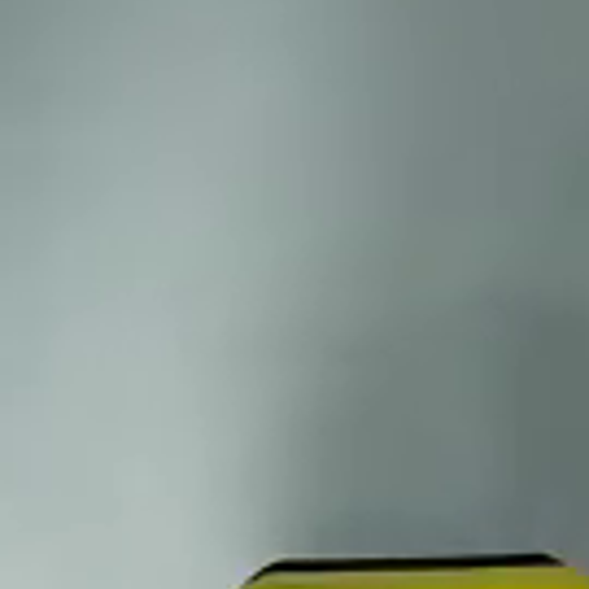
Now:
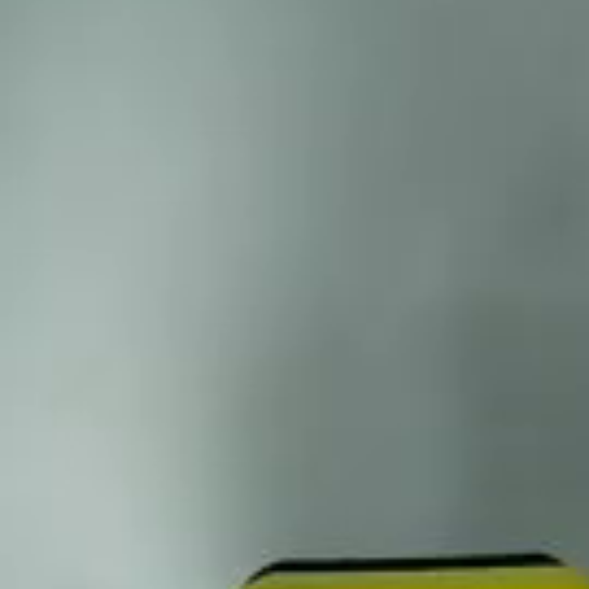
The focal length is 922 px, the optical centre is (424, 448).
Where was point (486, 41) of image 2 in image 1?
[489, 29]
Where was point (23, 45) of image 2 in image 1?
[40, 20]
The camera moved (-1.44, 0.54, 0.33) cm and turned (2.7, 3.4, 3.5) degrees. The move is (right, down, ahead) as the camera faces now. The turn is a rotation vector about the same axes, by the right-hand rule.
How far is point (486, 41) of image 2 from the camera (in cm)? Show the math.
Same point in image 1: (489, 29)
Lens distortion: too large to triangulate
Depth by eye ≈ 17.1 cm
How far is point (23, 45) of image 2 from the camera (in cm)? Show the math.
Same point in image 1: (40, 20)
Lens distortion: too large to triangulate
Depth by eye ≈ 16.7 cm
